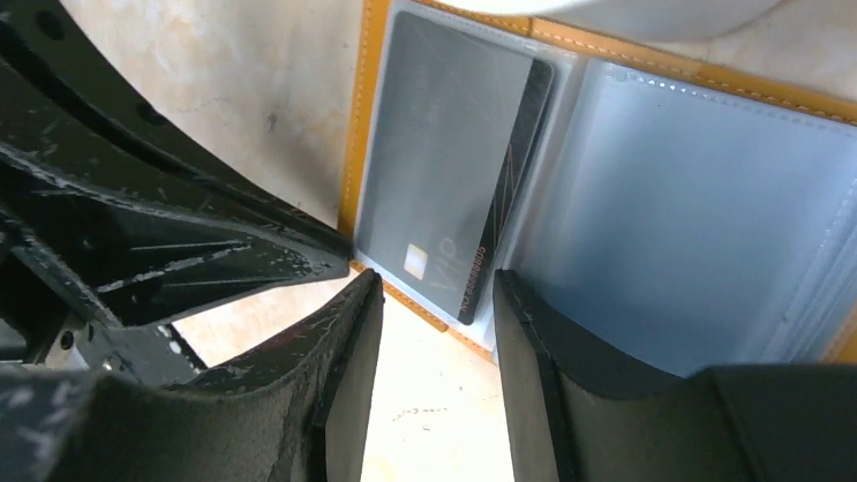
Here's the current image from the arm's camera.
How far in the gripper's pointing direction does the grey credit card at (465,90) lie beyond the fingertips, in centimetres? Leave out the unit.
3.9
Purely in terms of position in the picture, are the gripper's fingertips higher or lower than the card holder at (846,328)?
Higher
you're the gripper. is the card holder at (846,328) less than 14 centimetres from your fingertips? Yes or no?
Yes
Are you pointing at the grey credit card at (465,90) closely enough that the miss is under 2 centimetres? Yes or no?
No
